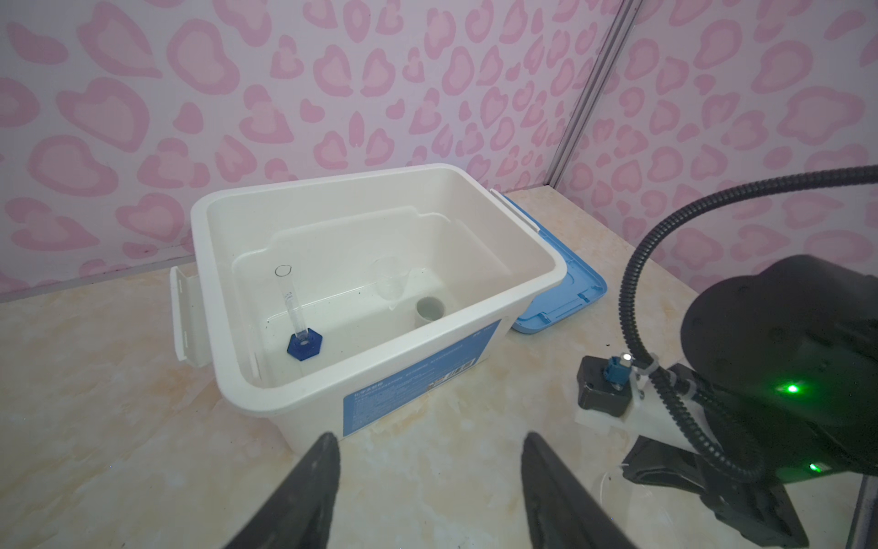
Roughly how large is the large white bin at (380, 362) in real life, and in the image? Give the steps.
True span: about 32.4 cm
Opposite edges: (174, 333), (557, 285)
Apparent span = sqrt((557 - 174)^2 + (333 - 285)^2) = 386 px
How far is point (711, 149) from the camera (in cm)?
61.7
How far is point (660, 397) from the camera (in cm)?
19.9
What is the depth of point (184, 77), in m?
0.37
